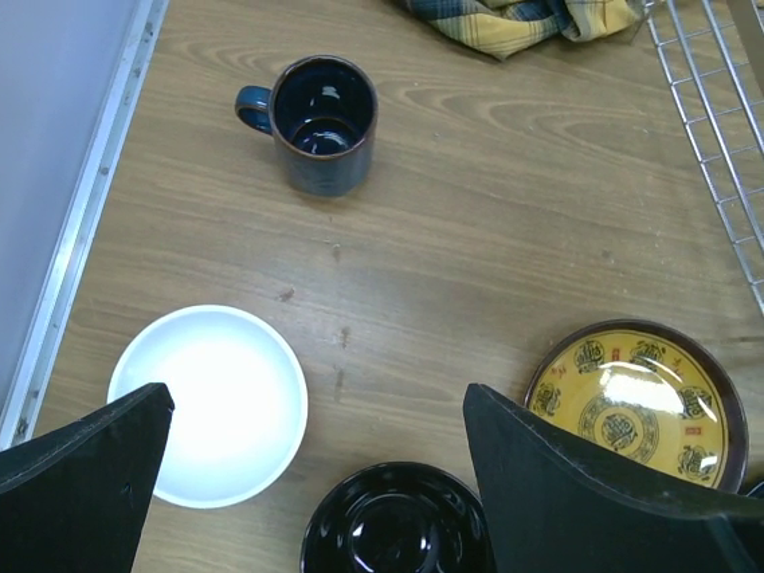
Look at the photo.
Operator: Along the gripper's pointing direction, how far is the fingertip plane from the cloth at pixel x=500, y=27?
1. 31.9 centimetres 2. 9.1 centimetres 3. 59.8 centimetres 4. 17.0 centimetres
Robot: 1
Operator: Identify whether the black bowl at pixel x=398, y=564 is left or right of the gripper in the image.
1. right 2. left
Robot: 1
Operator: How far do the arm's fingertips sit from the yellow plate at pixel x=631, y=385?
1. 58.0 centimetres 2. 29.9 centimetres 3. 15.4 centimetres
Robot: 2
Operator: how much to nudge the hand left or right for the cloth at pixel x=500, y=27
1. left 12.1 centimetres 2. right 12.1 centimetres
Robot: 2
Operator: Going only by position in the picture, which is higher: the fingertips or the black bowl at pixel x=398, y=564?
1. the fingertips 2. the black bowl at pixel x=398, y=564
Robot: 1
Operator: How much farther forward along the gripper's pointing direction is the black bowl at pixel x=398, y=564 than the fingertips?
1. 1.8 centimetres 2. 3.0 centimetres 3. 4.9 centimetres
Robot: 1
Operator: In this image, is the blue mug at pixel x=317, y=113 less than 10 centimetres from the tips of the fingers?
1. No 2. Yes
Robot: 1
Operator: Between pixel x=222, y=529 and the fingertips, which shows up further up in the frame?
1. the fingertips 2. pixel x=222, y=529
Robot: 1
